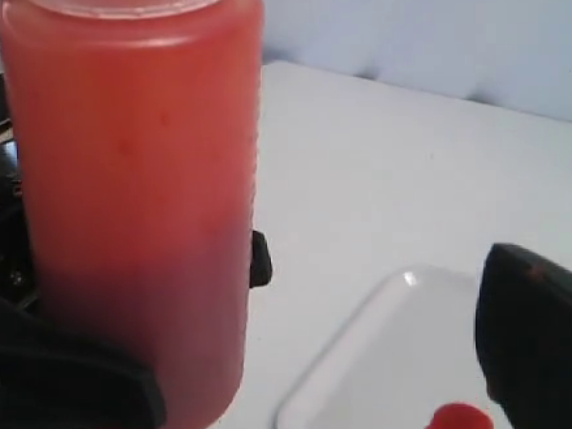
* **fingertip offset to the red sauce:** Right 0.156 m; down 0.227 m; forward 0.208 m
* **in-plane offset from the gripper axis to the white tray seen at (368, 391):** Right 0.112 m; down 0.237 m
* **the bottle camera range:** 0.155 m
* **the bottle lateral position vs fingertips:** Left 0.018 m
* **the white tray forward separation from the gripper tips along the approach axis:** 0.250 m
